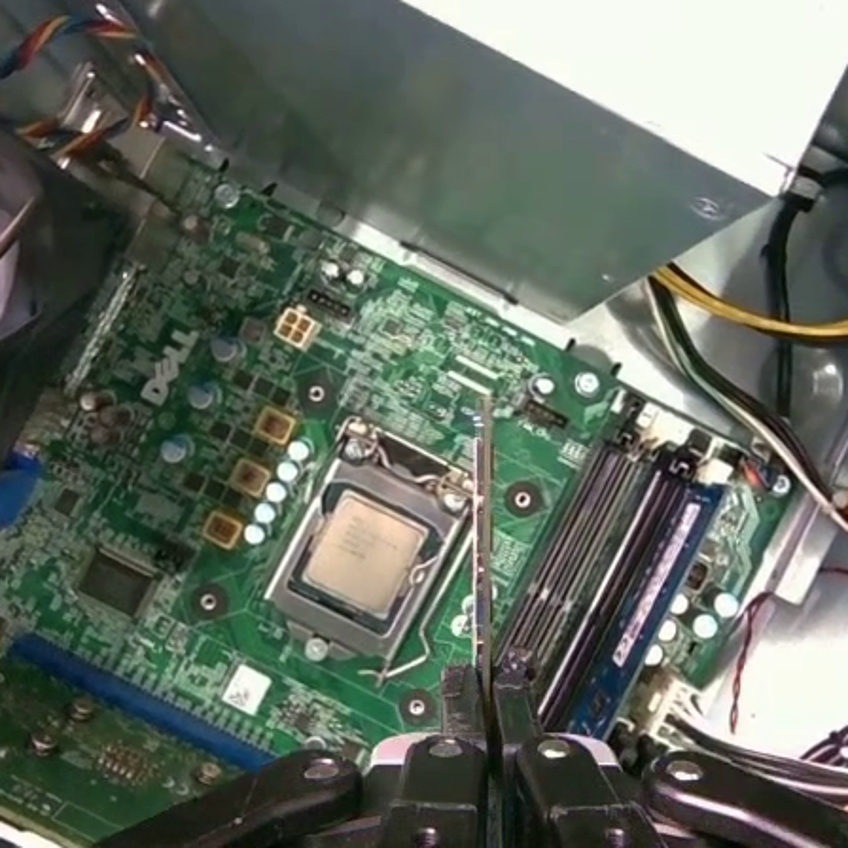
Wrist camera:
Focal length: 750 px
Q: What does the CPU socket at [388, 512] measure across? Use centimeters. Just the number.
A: 4
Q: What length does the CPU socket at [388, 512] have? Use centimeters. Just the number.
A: 7
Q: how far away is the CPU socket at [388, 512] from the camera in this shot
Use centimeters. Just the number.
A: 24
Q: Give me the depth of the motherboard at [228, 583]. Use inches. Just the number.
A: 10
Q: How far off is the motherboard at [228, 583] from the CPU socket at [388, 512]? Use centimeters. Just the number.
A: 6
